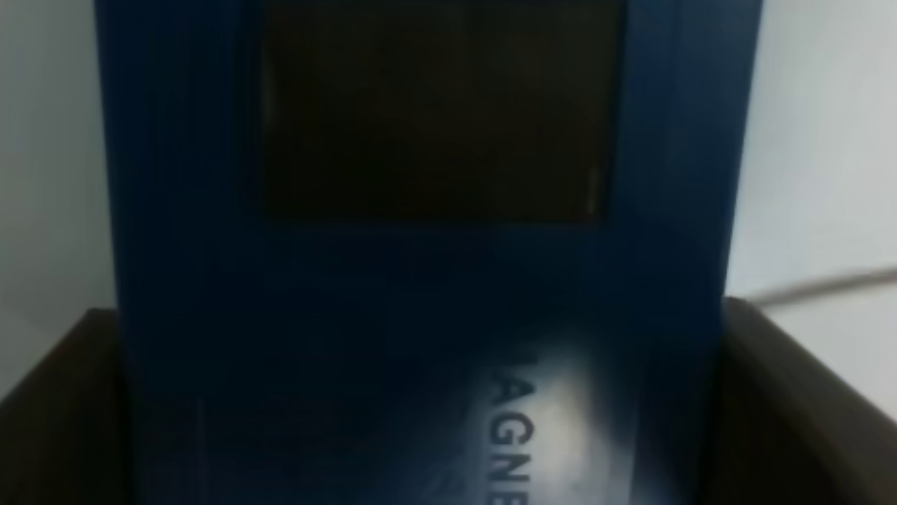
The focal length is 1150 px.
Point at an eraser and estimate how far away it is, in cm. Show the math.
Pixel: (426, 142)
Edges: (112, 210), (733, 210)
Apparent span = 733 - 112 = 621 px
Physical span: about 5.5 cm
Depth = focal length * physical span / apparent span = 1150 * 5.5 / 621 = 10.2 cm
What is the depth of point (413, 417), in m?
0.107
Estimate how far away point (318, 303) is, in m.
0.104
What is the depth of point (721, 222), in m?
0.104
